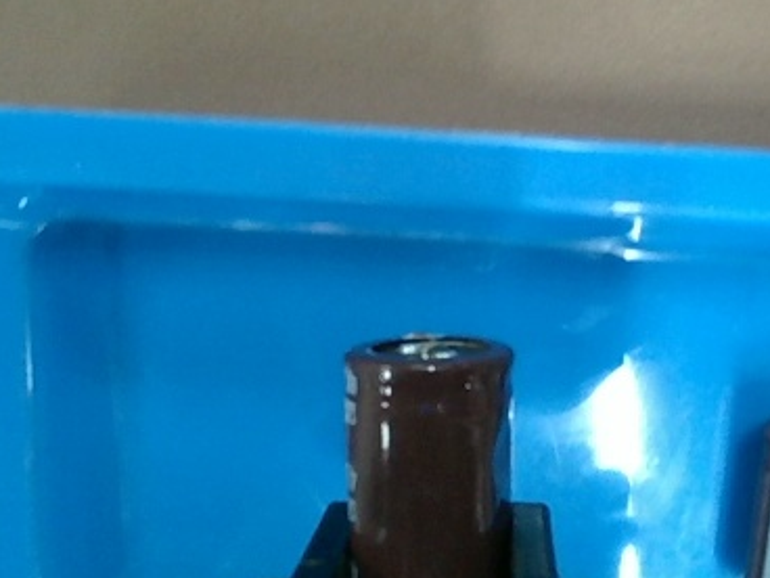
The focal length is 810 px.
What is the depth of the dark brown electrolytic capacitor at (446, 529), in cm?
13.4
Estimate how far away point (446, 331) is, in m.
0.19
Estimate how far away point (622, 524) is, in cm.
19.8
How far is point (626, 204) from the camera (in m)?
0.15
